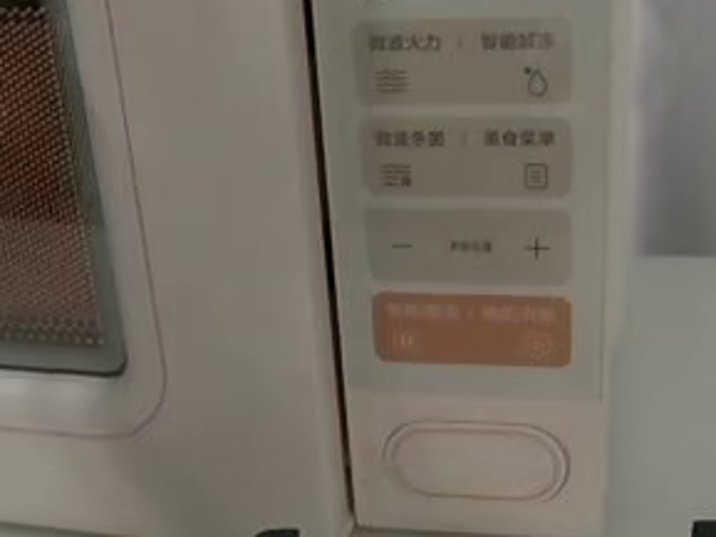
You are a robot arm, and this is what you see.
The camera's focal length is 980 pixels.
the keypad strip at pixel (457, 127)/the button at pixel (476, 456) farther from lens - the button
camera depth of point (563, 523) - 31 centimetres
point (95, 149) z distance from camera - 30 centimetres
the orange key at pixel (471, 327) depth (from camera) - 29 centimetres
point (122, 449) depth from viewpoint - 34 centimetres
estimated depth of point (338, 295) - 29 centimetres
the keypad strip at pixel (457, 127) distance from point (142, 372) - 13 centimetres
